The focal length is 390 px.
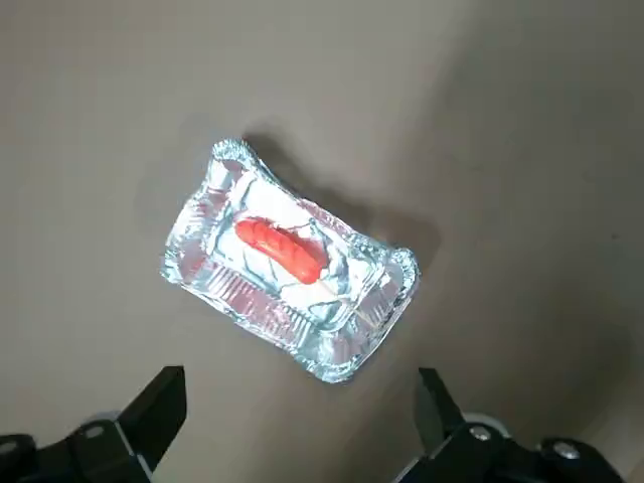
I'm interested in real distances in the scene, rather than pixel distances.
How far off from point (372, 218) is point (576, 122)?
0.205m

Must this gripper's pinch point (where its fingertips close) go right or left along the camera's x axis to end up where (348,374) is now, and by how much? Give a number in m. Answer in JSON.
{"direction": "right", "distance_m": 0.033}

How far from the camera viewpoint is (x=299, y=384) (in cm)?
45.6

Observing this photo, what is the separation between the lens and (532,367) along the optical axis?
417mm

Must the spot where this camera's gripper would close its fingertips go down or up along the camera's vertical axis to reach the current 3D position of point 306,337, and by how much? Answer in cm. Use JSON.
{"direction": "down", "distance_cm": 4.3}

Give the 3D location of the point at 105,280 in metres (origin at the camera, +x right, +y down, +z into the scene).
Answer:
(-0.254, 0.039, 0.451)

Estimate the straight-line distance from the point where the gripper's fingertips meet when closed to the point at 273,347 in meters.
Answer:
0.304

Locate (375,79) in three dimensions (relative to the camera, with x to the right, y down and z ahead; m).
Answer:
(0.049, -0.157, 0.365)

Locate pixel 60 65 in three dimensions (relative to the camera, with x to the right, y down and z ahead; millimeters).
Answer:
(-268, -185, 394)

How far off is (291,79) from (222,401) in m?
0.375

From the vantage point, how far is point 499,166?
1.219 feet

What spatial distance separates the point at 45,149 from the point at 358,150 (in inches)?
13.30

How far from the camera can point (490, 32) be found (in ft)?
1.132

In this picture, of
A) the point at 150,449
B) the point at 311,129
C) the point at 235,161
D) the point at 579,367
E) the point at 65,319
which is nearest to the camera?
the point at 150,449

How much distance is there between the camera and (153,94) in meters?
0.391

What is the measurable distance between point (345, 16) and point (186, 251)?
10.56 inches

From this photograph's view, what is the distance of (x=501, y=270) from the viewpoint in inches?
15.56

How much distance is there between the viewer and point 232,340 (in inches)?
17.80

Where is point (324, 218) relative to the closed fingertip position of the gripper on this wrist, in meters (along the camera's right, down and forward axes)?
(0.009, -0.077, 0.211)

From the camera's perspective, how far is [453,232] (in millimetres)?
392

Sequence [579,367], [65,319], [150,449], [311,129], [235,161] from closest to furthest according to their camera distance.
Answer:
[150,449]
[235,161]
[311,129]
[579,367]
[65,319]

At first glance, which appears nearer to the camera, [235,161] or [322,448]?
[235,161]

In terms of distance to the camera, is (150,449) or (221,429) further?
(221,429)

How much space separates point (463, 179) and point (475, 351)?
18.6 cm

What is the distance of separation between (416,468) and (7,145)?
0.525 m

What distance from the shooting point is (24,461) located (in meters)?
0.091

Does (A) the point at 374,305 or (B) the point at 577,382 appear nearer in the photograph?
(A) the point at 374,305
